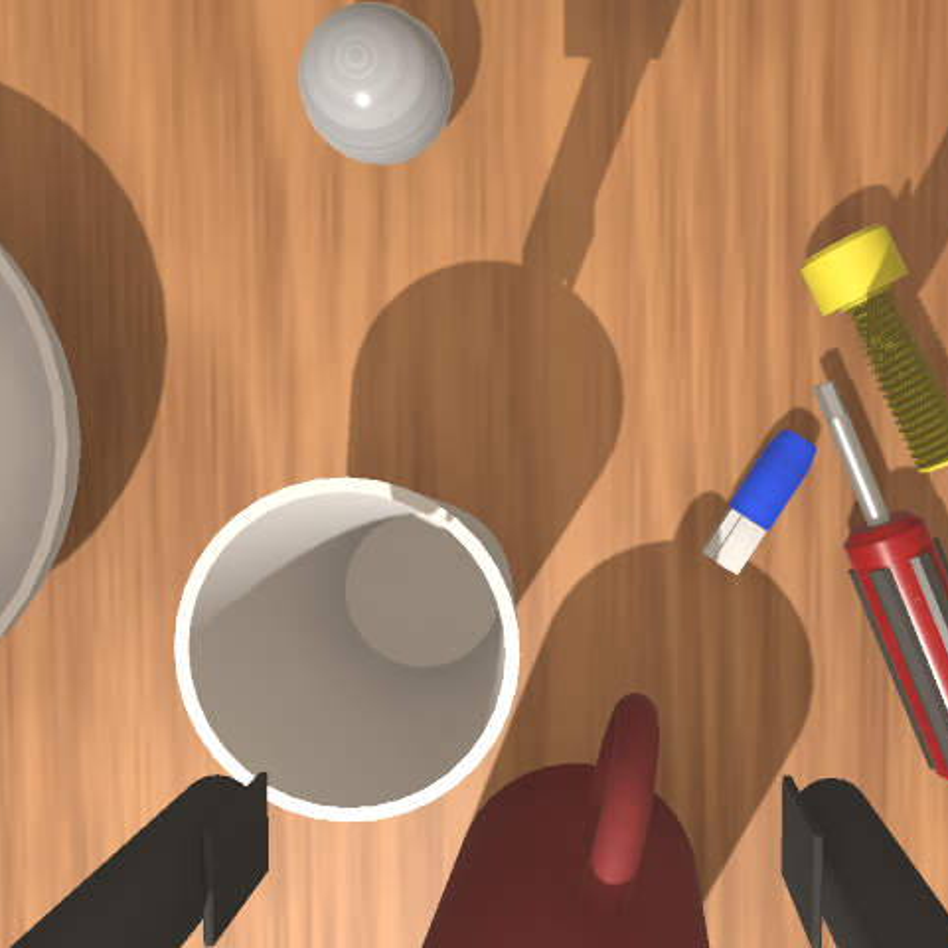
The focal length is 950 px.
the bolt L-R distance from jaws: Right: 9.4cm
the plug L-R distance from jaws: Right: 5.6cm
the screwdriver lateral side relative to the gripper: Right
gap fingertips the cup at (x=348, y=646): 14.1cm
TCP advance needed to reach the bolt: 12.2cm
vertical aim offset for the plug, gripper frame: Up: 3.6cm
